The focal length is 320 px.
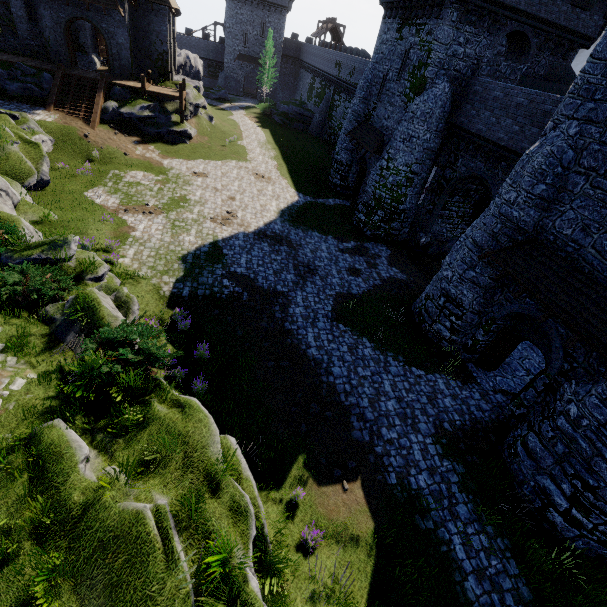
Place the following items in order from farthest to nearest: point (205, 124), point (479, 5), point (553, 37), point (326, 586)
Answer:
point (205, 124), point (553, 37), point (479, 5), point (326, 586)

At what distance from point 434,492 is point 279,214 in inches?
758

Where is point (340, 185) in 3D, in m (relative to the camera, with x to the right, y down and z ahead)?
(3.55, -11.28, 30.19)

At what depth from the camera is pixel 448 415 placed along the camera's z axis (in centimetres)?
1302

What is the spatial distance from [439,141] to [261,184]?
14.0 metres

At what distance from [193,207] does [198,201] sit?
1.07 m

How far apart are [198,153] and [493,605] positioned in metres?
33.8

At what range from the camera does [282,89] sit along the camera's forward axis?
63.6 meters

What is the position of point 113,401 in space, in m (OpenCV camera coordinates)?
(-4.95, 2.54, 8.48)

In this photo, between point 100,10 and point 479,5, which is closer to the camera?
point 479,5

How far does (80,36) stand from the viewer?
32.1 meters

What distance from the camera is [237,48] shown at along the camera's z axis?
183 ft

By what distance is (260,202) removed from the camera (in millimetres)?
24237

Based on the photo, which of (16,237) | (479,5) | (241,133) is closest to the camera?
(16,237)

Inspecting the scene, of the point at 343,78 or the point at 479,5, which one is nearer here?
the point at 479,5

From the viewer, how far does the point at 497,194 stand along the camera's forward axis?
13.6 meters

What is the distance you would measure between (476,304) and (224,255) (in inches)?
513

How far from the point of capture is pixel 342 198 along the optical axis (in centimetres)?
2905

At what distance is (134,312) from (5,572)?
727 centimetres

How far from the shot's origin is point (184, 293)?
49.2 ft

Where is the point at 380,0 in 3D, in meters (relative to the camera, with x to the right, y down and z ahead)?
(5.87, -23.07, 23.81)

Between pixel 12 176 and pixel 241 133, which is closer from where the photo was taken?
pixel 12 176

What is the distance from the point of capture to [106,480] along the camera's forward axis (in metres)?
6.72
